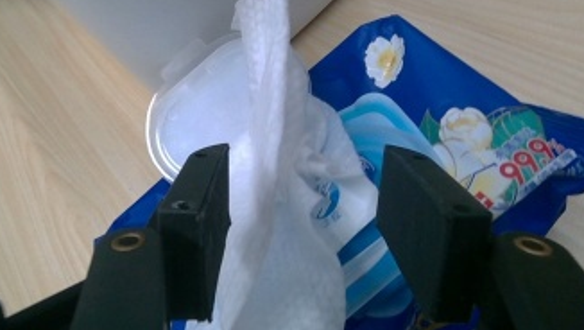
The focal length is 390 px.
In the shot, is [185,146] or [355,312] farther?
[185,146]

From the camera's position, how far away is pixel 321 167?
142 mm

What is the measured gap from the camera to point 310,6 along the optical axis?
245 millimetres

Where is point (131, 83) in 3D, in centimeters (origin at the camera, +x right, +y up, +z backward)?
(-12.2, 6.2, -28.5)

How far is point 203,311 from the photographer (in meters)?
0.075

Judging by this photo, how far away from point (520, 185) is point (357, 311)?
0.231 ft

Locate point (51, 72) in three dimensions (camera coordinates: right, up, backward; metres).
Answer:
(-0.207, 0.079, -0.317)

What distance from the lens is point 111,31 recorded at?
0.184 m

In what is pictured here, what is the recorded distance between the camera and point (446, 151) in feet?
0.471

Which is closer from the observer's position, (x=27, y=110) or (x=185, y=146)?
(x=185, y=146)

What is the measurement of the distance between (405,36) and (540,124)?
0.208ft

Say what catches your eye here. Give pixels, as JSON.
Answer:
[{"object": "white wipe", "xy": [267, 110]}]

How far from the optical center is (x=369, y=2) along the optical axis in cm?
25.7

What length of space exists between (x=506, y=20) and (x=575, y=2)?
0.035 meters

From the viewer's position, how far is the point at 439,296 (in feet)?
0.246

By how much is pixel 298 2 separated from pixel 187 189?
0.623 feet

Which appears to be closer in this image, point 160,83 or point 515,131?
point 515,131

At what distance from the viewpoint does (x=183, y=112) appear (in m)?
0.196
